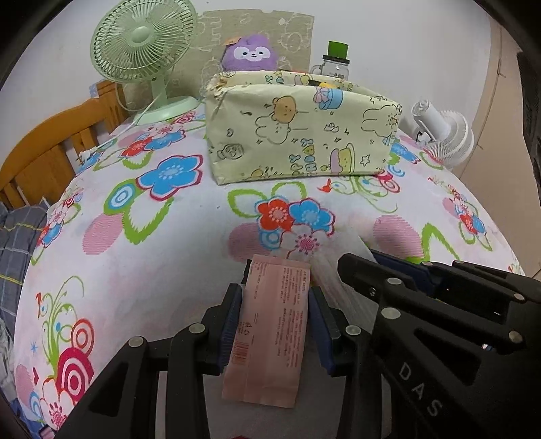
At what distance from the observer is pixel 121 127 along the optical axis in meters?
0.362

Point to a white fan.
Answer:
[446,135]

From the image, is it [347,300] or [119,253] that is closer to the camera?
[347,300]

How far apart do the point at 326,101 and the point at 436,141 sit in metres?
0.748

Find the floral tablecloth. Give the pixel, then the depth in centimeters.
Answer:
(135, 263), 14.0 centimeters

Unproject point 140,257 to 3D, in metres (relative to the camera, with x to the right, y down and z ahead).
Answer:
(-0.108, 0.018, 0.144)

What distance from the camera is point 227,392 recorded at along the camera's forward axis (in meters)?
0.086

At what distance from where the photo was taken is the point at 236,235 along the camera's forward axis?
0.164 m

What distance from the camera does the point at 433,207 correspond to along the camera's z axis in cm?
20.4

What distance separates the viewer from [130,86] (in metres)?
0.376

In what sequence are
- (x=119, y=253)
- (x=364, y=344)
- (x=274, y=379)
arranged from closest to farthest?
(x=364, y=344) → (x=274, y=379) → (x=119, y=253)

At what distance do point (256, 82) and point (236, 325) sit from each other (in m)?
0.297

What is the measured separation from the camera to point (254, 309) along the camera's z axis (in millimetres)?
113

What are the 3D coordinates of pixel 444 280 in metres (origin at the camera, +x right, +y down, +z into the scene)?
(0.094, 0.024, 0.083)

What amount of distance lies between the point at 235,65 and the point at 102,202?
0.427 metres

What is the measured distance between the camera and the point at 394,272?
0.090m

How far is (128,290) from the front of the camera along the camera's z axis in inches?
4.93

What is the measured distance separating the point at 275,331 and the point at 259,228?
0.287ft

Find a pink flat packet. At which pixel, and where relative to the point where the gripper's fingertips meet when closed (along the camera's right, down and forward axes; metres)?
[271, 334], offset (-0.001, 0.019, -0.026)

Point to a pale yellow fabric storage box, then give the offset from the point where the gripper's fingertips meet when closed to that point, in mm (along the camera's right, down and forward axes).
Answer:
(301, 132), offset (25, -126, 35)

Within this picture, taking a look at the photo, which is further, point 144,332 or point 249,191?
point 249,191

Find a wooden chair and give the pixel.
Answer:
(44, 155)

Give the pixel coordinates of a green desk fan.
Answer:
(142, 44)
